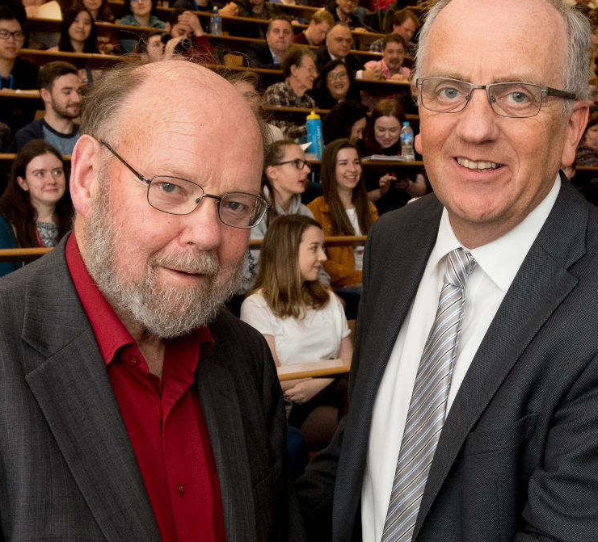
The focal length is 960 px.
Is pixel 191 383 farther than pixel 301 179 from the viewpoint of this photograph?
No

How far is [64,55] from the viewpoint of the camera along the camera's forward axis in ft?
19.2

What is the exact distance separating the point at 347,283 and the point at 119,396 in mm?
3840

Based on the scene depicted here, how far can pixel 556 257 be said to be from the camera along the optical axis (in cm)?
111

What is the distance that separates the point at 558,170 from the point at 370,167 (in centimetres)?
477

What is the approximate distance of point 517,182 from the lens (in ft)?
3.71

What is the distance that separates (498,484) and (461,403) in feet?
0.32

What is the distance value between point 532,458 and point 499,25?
50cm

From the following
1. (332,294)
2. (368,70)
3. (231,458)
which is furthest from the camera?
(368,70)

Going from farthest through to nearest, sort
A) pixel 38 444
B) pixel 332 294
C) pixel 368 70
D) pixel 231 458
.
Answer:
1. pixel 368 70
2. pixel 332 294
3. pixel 231 458
4. pixel 38 444

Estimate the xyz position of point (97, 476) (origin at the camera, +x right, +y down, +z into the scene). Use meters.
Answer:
(-0.19, 0.20, 0.91)

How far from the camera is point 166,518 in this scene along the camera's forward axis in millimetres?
981

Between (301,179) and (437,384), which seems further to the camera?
(301,179)

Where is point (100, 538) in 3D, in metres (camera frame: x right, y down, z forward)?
(-0.19, 0.25, 0.89)

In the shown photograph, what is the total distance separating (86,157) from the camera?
3.49ft

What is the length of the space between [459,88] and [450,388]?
355 millimetres

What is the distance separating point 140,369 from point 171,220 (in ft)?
0.54

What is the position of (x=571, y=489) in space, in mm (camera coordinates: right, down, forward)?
(291, 234, 996)

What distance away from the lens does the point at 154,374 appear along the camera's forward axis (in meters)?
1.04

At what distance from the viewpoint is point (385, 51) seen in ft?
27.2

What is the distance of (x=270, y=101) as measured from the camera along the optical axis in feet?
21.2

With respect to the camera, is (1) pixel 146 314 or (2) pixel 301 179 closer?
(1) pixel 146 314

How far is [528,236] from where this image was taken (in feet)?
3.81
